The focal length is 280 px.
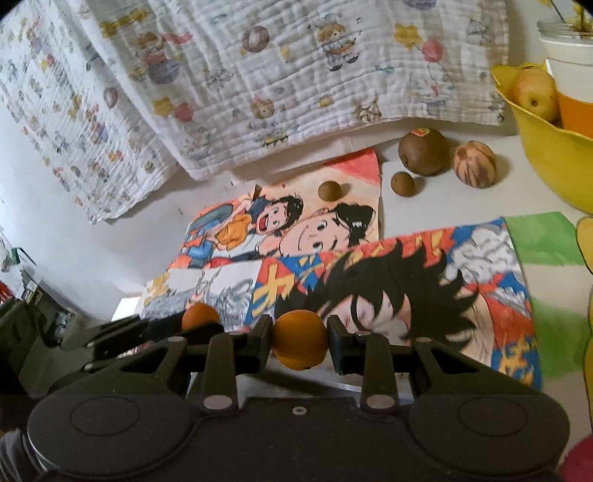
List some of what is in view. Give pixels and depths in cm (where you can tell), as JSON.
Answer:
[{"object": "yellow bowl", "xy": [549, 159]}, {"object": "kiwi", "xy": [423, 151], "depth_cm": 27.1}, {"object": "striped round fruit", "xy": [474, 163], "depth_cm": 22.2}, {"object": "yellowish fruit", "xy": [536, 93]}]

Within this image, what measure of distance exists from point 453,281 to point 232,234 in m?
0.326

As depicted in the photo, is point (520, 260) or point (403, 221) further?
point (403, 221)

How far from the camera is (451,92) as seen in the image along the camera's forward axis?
228 millimetres

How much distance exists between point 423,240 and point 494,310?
0.096m

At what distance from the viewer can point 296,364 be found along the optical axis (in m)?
0.126

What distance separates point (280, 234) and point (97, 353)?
0.858ft

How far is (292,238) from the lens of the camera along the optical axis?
345mm

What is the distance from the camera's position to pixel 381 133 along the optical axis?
316mm

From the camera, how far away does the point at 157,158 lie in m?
0.403

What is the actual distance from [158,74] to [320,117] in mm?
219

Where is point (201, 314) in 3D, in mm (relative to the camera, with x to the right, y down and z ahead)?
(-78, 47, 206)

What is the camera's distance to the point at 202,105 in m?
0.304

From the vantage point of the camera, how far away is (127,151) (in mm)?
421

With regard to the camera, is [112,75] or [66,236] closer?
[112,75]

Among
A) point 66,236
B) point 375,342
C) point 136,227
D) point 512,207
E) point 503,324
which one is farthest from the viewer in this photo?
point 66,236

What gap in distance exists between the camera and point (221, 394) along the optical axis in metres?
0.058

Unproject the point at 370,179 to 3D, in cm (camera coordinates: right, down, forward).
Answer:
(9.2, -9.8, 34.2)
